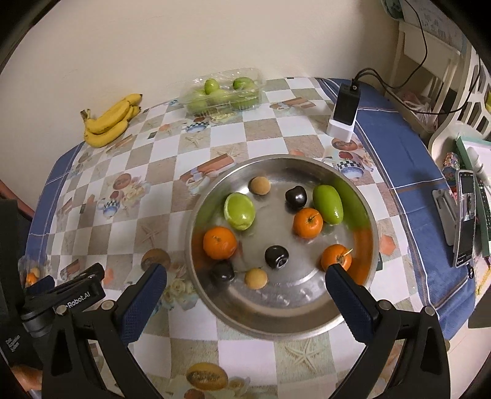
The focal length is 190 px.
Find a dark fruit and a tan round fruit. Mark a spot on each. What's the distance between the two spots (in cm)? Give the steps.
Dark fruit: pixel (276, 255), depth ≈ 20.9 cm
Tan round fruit: pixel (256, 277), depth ≈ 20.2 cm
Offset across the image ≈ 3.4 cm
Depth offset = 20.9 - 20.2 = 0.7 cm
Straight-line distance = √(offset across the image² + depth offset²) = √(3.4² + 0.7²) = 3.5 cm
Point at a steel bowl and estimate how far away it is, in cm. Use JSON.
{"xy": [295, 306], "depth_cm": 19.9}
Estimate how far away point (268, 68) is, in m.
0.406
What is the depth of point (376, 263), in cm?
17.3
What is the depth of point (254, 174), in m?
0.267
